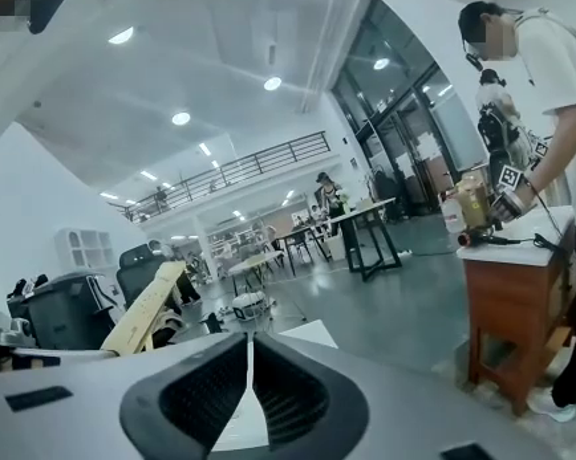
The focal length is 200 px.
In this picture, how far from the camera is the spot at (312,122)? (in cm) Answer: It's roughly 774.3 centimeters from the lens.
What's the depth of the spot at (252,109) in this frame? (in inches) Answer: Maybe 259.6 inches.
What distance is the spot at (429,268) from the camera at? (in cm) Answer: Roughly 202.0 centimeters.
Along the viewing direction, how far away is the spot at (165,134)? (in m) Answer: Somewhere near 5.652 meters.
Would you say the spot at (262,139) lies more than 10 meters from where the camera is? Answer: no
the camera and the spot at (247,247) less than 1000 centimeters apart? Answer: yes
